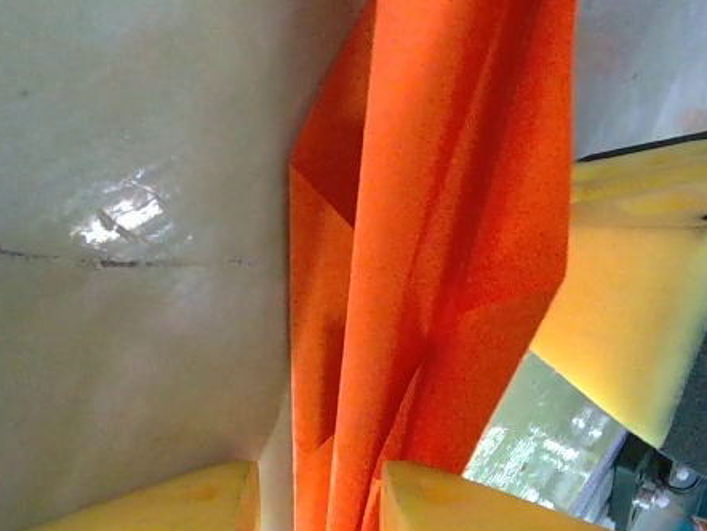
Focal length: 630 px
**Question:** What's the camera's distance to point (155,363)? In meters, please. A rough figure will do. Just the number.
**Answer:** 0.07

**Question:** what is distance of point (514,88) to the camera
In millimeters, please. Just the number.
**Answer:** 88

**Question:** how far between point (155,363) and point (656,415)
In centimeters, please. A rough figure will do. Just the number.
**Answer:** 7

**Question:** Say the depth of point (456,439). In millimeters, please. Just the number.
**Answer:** 96

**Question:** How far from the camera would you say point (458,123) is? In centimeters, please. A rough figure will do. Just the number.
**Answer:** 8

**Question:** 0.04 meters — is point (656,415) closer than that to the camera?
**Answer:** No

